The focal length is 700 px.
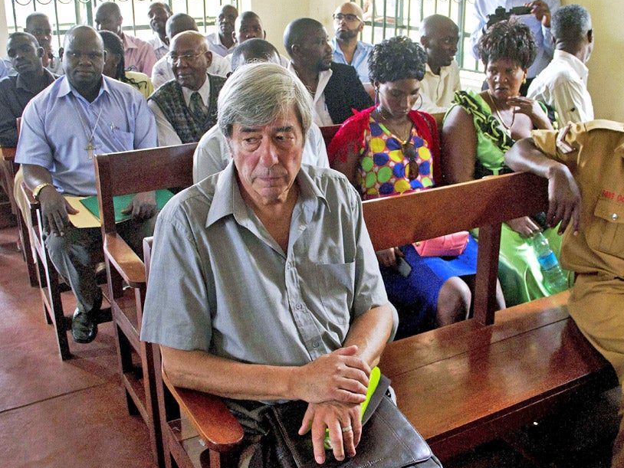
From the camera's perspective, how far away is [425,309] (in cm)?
252

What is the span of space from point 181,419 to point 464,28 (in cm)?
431

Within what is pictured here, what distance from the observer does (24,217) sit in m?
3.64

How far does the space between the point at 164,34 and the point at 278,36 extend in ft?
5.70

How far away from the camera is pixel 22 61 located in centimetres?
406

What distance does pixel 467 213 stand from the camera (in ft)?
7.31

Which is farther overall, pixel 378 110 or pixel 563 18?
pixel 563 18

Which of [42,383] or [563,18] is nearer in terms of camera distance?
[42,383]

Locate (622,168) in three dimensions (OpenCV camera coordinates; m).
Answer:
(1.04, -0.22, 2.32)

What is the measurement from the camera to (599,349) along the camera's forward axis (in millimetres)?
2231

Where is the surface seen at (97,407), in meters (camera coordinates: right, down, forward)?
(-0.84, 0.68, 2.77)

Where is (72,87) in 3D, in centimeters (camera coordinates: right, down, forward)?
(-109, -67, 322)

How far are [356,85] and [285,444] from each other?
8.44ft

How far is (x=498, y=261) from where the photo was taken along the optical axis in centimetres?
253

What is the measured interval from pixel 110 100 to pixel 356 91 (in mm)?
1272

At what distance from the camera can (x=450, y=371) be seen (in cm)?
211

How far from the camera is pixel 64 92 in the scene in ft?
10.5

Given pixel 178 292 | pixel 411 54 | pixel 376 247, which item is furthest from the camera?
pixel 411 54

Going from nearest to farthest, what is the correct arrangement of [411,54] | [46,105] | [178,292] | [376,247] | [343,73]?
[178,292] < [376,247] < [411,54] < [46,105] < [343,73]

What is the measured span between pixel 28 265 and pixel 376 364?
2817 mm

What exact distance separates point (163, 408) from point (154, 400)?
0.24 metres

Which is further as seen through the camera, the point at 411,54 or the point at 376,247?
the point at 411,54

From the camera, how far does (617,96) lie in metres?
4.27
